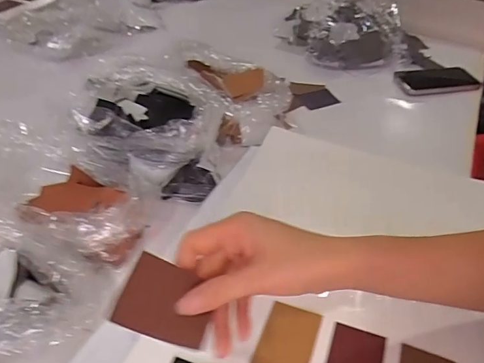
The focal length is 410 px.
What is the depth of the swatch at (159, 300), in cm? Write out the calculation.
Endpoints: (124, 285), (209, 321)
Physical span ~ 6.2 cm
Apparent span = sqrt((209 - 124)**2 + (321 - 285)**2) = 92 px
Distance = focal length * physical span / apparent span = 410 * 6.2 / 92 = 27.6 cm
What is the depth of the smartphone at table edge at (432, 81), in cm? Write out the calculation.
Endpoints: (396, 83), (476, 78)
Physical span ~ 15.2 cm
Apparent span = sqrt((476 - 396)**2 + (83 - 78)**2) = 80 px
Distance = focal length * physical span / apparent span = 410 * 15.2 / 80 = 77.9 cm
